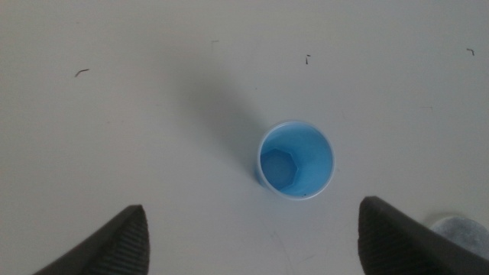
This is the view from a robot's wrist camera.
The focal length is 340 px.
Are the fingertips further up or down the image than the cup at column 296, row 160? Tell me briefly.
The fingertips are further down in the image.
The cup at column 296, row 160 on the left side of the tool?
no
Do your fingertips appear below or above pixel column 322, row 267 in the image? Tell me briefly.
The fingertips appear above pixel column 322, row 267 in the image.
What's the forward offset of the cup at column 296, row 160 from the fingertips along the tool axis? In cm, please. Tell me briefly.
Estimated 23.6 cm.
